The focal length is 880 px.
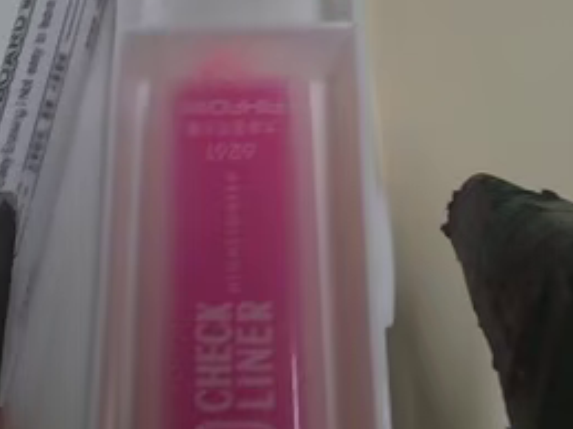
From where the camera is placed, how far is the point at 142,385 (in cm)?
12.2

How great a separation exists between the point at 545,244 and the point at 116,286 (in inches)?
2.66

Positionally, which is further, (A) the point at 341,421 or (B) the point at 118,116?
(B) the point at 118,116

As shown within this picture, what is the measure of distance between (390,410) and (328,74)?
5.4 centimetres

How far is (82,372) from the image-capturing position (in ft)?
0.420

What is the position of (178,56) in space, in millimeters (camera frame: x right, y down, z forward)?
(-18, -26, 142)

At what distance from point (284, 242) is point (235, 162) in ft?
0.045

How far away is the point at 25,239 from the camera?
0.426 feet

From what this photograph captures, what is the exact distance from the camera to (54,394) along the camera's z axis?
12.6 cm

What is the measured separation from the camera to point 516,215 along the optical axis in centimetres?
9.8

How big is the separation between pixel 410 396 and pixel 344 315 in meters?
0.015

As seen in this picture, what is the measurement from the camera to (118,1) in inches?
5.82

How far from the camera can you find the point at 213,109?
0.131m

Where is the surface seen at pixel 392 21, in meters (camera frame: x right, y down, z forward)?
(0.018, -0.034, 0.153)

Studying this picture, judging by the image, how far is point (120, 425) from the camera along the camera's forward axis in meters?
0.123

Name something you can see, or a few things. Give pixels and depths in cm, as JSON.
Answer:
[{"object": "flat pink highlighter", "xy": [237, 343], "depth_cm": 12.0}, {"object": "red marker", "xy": [49, 43], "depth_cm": 13.9}]
